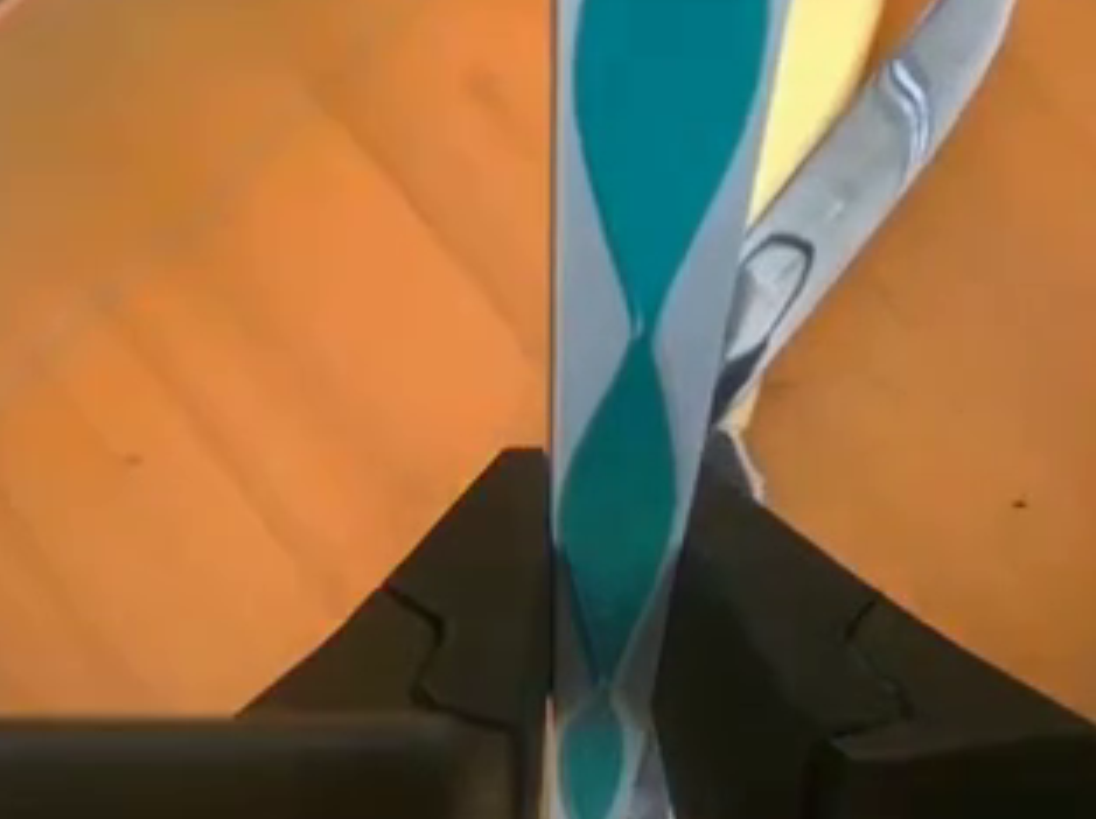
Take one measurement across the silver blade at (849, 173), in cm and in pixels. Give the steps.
True size: about 1.6 cm
Edge pixels: (817, 148), (892, 206)
Apparent size = sqrt((892 - 817)^2 + (206 - 148)^2) = 95 px
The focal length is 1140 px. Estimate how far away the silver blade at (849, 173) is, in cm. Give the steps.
Depth = focal length * true size / apparent size = 1140 * 1.6 / 95 = 19.2 cm
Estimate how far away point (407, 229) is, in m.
0.21
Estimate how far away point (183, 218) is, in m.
0.21
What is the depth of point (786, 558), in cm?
8.1
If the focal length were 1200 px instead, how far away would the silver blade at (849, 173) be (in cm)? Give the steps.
Depth = focal length * true size / apparent size = 1200 * 1.6 / 95 = 20.2 cm
